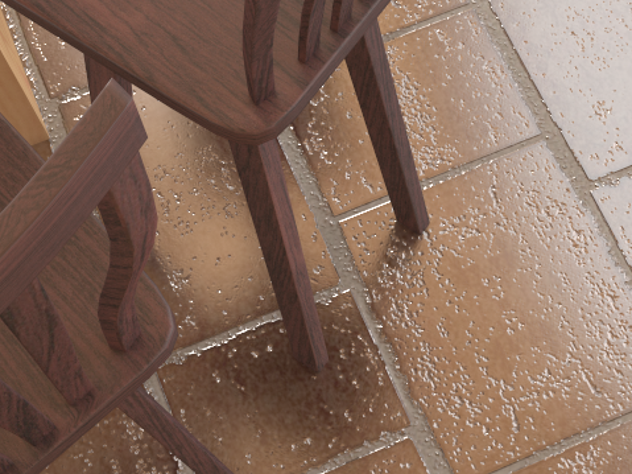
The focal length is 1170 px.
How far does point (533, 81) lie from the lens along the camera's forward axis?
2.15m

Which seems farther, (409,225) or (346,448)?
(409,225)

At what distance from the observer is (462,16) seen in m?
2.21

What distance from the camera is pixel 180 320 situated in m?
2.00

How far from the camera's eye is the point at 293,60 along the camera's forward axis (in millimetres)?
1199

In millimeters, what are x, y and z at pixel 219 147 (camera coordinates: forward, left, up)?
(2124, 173, 161)

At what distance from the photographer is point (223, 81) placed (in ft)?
3.91

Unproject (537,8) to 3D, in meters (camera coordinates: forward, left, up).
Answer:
(2.21, -0.42, 0.43)

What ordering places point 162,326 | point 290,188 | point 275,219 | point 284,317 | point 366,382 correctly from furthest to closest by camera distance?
1. point 290,188
2. point 366,382
3. point 284,317
4. point 275,219
5. point 162,326

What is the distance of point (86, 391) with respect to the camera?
1.07 metres

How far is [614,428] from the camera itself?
1.90 metres

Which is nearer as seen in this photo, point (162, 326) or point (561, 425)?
point (162, 326)

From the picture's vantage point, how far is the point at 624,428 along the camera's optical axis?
74.7 inches

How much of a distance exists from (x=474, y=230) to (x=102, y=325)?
3.69 ft

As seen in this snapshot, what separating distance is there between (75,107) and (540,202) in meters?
0.86

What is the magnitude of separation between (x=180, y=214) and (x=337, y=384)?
417 millimetres

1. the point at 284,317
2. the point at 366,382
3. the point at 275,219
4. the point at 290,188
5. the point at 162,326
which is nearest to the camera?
the point at 162,326

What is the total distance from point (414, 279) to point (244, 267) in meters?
0.30

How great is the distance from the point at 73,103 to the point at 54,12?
0.95 meters

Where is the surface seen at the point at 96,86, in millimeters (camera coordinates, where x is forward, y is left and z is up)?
(1556, 287, 197)

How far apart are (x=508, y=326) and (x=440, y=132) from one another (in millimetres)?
384

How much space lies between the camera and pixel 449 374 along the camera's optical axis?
1.94 m
